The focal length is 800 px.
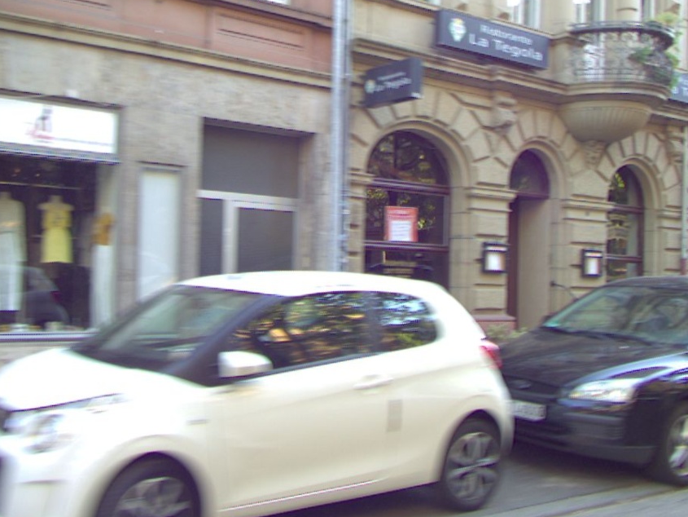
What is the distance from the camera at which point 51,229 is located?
9.33 meters

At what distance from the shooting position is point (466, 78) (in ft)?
42.2

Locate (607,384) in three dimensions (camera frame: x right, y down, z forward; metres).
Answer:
(1.92, 0.89, 6.28)

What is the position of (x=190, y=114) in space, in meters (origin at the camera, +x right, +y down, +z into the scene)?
(-1.91, -1.71, 9.76)

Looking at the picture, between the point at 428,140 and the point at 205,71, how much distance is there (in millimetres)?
4300

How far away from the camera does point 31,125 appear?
8521 millimetres

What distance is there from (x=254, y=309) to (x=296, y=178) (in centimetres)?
678

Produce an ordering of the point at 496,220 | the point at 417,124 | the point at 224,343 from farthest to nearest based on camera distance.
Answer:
the point at 496,220 > the point at 417,124 > the point at 224,343

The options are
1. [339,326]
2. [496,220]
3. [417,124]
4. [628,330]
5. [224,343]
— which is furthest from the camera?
[496,220]

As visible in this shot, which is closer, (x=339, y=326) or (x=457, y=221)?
(x=339, y=326)

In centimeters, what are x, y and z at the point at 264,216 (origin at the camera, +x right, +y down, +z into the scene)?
(-111, -56, 1098)

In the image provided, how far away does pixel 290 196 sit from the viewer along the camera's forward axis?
439 inches

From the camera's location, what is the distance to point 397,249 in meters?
13.9

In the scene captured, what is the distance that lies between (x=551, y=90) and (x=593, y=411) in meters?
8.86

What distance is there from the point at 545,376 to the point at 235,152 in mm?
5573

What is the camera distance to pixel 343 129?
11.3 metres

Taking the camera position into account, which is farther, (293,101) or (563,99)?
(563,99)

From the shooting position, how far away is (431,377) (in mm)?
5157

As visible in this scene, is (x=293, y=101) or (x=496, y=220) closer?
(x=293, y=101)

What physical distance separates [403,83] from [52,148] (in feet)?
15.1

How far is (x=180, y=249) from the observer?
969 centimetres

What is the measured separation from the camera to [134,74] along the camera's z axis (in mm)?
9228

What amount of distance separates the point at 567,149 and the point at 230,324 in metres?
11.4
